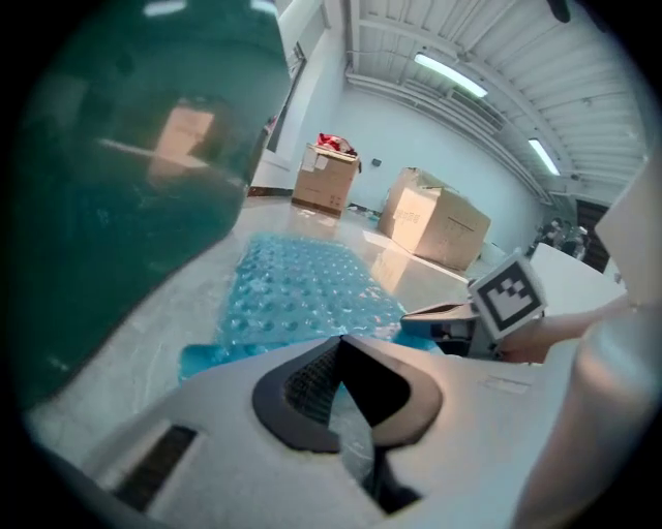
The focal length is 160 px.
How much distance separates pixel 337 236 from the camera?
80.3 cm

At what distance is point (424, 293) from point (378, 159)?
3.07 meters

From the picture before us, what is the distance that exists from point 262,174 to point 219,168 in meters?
1.18

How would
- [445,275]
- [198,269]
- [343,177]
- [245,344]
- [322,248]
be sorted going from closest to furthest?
[245,344]
[198,269]
[322,248]
[445,275]
[343,177]

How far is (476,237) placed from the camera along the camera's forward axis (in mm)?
863

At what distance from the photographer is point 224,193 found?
33.3cm

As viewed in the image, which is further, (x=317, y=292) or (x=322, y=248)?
(x=322, y=248)

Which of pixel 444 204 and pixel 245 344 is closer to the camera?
pixel 245 344

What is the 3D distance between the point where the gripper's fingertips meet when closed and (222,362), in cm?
16.9

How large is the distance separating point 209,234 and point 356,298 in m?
0.41

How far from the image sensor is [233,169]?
0.32m

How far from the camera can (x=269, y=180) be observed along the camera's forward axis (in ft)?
4.44

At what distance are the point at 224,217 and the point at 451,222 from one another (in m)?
1.15

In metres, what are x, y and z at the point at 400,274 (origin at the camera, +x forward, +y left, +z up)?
(0.583, -0.265, -0.039)

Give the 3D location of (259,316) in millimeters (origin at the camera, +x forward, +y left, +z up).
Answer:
(237, 123, -87)

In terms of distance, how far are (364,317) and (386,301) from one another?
0.352ft

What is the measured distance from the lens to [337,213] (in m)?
1.32

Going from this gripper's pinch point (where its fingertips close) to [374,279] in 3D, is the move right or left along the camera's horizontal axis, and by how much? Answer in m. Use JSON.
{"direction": "right", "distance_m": 0.123}

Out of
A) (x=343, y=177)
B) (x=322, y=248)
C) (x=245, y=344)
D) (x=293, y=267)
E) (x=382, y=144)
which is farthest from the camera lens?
(x=382, y=144)

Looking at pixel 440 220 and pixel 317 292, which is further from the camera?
pixel 440 220

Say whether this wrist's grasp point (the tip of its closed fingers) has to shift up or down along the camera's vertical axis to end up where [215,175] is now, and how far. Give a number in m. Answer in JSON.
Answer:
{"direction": "up", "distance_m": 0.245}

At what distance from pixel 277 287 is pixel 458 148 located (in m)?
4.29

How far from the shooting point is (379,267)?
0.58m

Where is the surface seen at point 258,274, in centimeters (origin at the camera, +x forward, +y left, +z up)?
(33.3, 17.1, -2.2)

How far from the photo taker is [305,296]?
0.32 metres

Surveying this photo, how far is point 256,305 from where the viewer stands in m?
0.26

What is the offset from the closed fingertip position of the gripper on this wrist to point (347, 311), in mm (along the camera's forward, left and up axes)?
(202, -20, -44)
